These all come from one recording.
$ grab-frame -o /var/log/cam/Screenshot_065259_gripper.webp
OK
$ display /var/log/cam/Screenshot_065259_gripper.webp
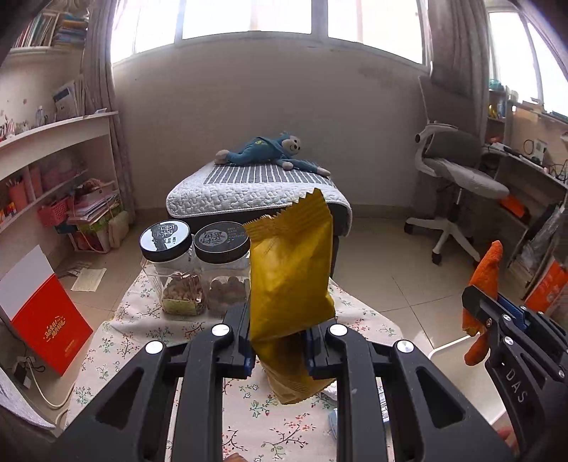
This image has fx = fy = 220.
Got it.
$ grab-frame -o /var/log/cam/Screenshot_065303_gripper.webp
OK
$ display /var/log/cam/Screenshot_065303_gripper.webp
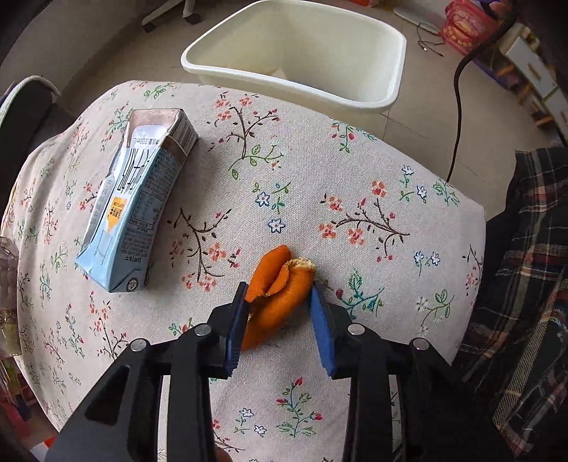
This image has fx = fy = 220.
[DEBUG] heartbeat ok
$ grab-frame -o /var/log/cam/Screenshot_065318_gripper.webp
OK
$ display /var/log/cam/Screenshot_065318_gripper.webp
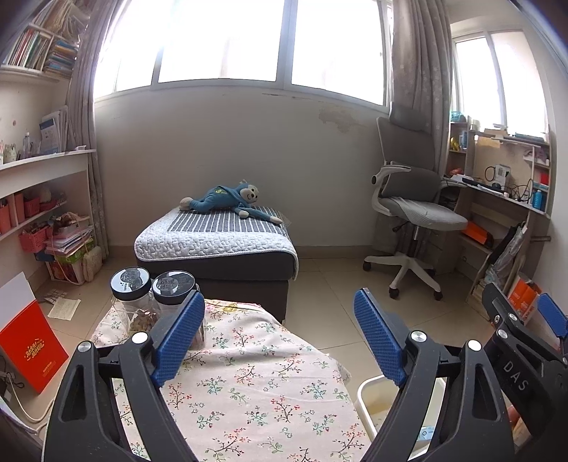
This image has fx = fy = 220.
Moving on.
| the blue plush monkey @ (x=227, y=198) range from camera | 94.6 centimetres |
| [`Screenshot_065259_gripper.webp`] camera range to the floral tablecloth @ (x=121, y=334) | 31.2 centimetres |
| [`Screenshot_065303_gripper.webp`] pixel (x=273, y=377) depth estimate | 11.3 centimetres |
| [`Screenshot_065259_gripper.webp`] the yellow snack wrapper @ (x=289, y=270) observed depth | 6.7 centimetres |
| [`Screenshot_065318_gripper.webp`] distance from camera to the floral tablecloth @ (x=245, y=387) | 34.0 centimetres |
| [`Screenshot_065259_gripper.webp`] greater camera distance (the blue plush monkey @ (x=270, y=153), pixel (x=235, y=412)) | the blue plush monkey @ (x=270, y=153) |
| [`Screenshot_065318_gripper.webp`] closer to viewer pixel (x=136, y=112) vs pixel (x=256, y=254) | pixel (x=256, y=254) |
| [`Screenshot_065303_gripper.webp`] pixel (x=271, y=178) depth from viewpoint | 13.2 centimetres |
